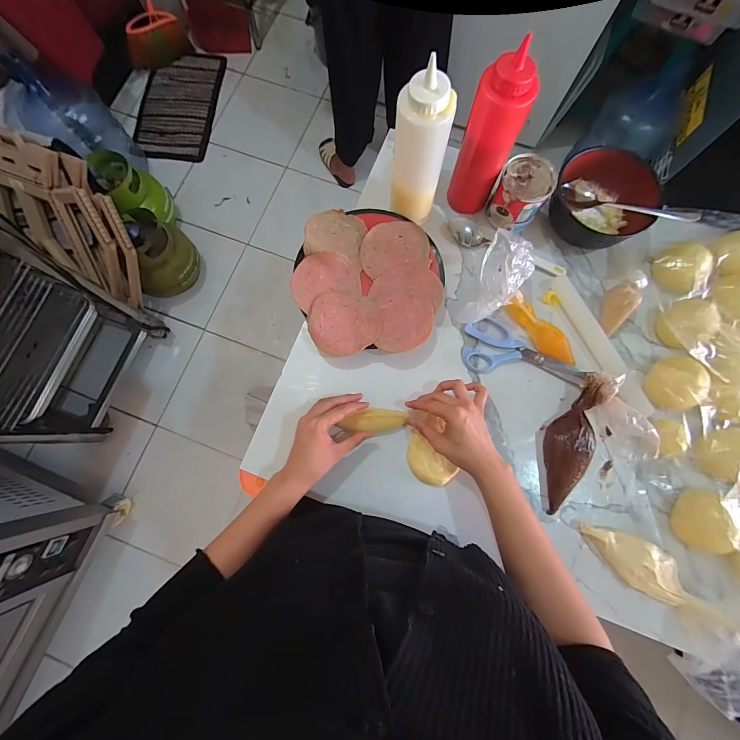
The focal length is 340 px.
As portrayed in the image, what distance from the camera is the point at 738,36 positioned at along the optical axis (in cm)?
100.6

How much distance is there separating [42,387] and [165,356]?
1.398ft

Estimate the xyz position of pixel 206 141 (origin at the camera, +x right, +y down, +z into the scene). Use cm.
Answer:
(-75.3, -105.1, 158.4)

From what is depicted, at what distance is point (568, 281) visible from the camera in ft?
1.666

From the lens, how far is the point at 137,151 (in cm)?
152.5

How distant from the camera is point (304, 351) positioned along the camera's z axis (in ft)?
1.676

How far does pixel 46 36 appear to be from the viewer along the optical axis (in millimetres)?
1200

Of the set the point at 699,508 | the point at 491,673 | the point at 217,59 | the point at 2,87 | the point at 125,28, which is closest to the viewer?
the point at 491,673

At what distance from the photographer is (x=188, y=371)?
54.44 inches

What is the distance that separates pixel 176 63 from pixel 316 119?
0.792 metres

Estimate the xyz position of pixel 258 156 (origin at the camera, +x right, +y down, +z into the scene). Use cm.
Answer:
(-50.7, -97.2, 156.8)

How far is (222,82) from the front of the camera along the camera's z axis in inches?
64.69

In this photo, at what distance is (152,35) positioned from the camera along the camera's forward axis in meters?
1.576

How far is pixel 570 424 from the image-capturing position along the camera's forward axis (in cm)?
45.7

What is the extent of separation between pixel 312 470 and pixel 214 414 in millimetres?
1083

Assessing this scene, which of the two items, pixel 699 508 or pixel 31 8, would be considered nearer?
pixel 699 508

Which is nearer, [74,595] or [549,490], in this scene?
[549,490]

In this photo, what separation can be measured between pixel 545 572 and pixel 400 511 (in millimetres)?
181

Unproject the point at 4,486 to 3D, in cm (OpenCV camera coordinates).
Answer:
(-105.0, 33.5, 98.9)

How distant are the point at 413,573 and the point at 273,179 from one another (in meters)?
1.698

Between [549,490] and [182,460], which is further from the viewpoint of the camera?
[182,460]

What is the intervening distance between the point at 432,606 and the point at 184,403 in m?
1.373

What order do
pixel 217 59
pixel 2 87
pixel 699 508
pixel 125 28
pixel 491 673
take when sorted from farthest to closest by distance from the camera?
pixel 217 59
pixel 125 28
pixel 2 87
pixel 699 508
pixel 491 673
